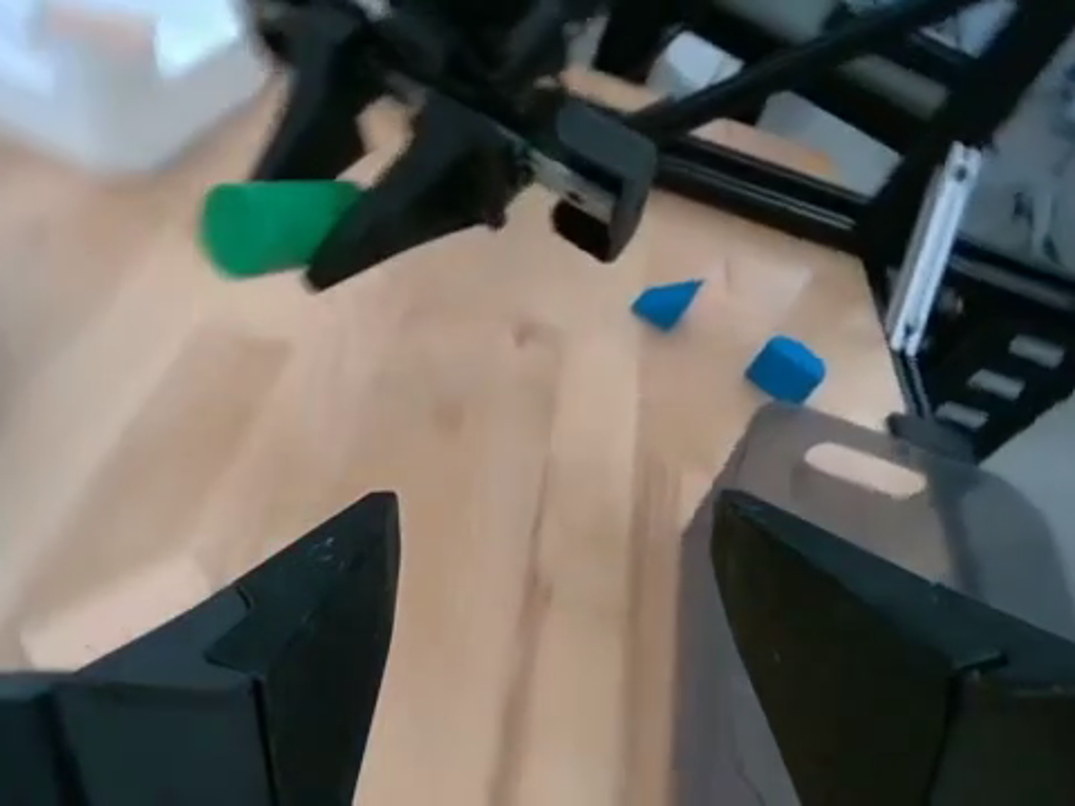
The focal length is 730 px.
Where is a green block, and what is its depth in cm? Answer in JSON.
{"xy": [267, 220], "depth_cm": 22.3}
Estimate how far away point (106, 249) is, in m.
0.385
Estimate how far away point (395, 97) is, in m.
0.271
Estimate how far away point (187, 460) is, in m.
0.315
